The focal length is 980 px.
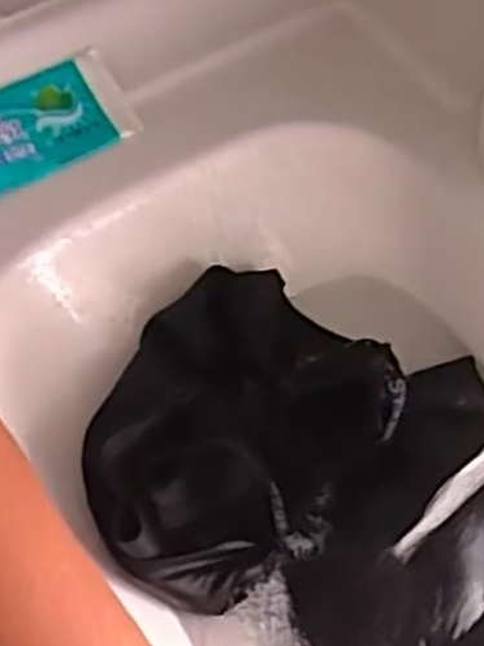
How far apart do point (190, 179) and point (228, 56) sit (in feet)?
0.284

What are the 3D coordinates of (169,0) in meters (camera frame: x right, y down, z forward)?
(-0.042, -0.187, 0.583)

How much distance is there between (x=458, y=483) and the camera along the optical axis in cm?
42.8

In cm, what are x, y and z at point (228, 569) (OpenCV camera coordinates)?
(-0.7, 12.1, 47.5)

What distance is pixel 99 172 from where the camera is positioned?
54.0 centimetres

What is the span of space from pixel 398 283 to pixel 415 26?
0.152m

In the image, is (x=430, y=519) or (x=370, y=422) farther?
(x=370, y=422)

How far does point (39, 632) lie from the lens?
12.26 inches

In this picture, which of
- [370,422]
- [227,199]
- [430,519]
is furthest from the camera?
[227,199]

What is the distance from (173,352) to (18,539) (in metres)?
0.224

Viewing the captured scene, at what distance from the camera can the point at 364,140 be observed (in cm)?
55.3

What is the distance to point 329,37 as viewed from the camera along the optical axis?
0.592 meters

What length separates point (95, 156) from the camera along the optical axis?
21.36 inches

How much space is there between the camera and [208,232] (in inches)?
21.90

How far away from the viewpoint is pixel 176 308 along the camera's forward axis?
54.2 centimetres

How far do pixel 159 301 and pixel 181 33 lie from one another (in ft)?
0.527

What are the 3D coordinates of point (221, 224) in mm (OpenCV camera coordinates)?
(-11, -55, 558)

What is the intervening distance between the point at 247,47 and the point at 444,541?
30.5cm

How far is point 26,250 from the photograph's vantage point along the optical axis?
0.513 m

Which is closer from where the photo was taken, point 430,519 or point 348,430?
point 430,519

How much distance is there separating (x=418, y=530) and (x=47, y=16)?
1.133 ft

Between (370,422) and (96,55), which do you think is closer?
(370,422)

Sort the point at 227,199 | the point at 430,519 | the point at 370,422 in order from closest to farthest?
1. the point at 430,519
2. the point at 370,422
3. the point at 227,199
